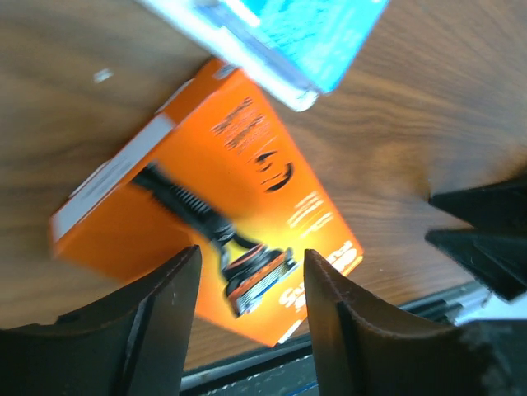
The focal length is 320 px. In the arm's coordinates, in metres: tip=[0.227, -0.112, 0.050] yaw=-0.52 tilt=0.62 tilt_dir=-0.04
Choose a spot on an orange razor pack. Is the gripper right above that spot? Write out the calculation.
Orange razor pack: at (198, 190)
Spot straight below the gripper: (231, 231)
Gap right in the image ~ -0.016 m
Gap up in the image ~ 0.029 m
Image right, in the arm's axes = (cos(yaw), sin(yaw)) = (cos(-0.52), sin(-0.52)) = (0.868, -0.497)
Image up, in the arm's axes = (-sin(yaw), cos(yaw)) = (0.497, 0.868)
Move = gap right * image right + gap up * image up = -0.016 * (0.868, -0.497) + 0.029 * (0.497, 0.868) = (0.001, 0.033) m
Target = tip + move = (0.227, -0.112) + (0.001, 0.033) = (0.228, -0.079) m
Length of the move = sqrt(0.001**2 + 0.033**2) = 0.033 m
Lined up (within 0.02 m)? 0.033 >= 0.02, so no
